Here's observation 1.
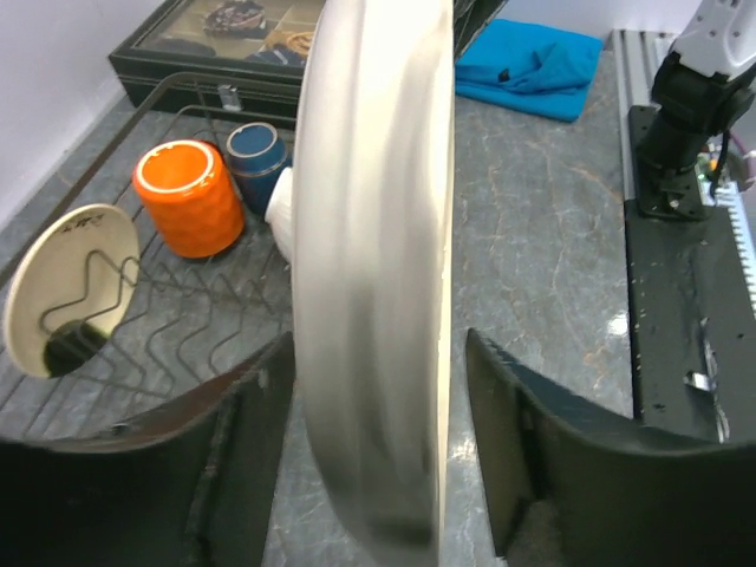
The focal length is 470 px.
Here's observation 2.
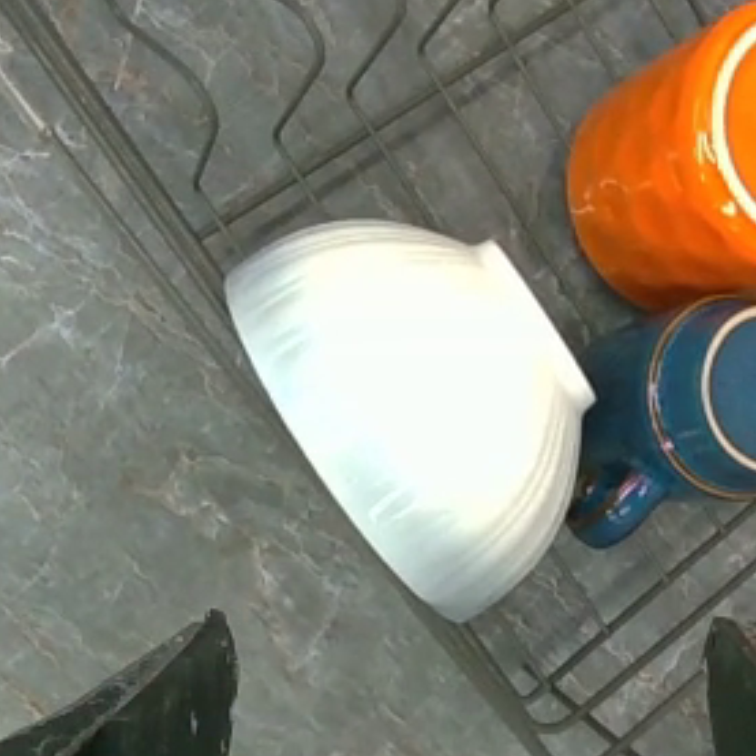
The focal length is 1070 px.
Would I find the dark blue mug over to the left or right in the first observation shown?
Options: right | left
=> left
